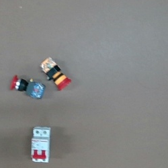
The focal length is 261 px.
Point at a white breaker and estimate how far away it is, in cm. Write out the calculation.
Position in the image: (40, 145)
Edge pixels: (40, 162), (41, 127)
Span in the image = √((41 - 40)² + (162 - 127)²) = 35 px
True span ≈ 7.7 cm
Distance = focal length · true span / span in the image = 261 · 7.7 / 35 = 57.4 cm
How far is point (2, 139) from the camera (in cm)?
64.2
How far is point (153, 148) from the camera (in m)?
0.630
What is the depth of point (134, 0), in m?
0.612
